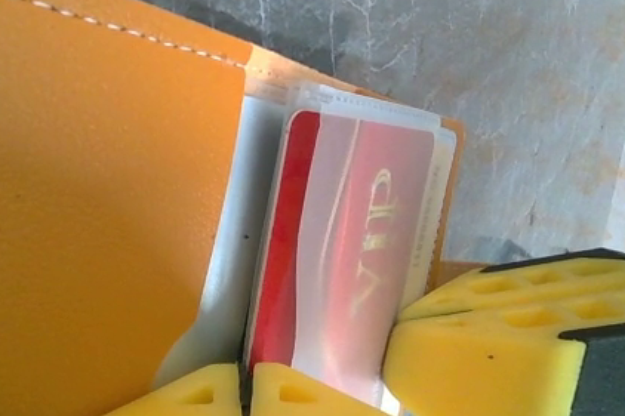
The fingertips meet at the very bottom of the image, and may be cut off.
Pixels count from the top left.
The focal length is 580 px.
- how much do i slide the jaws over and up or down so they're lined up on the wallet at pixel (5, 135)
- left 23 mm / up 51 mm
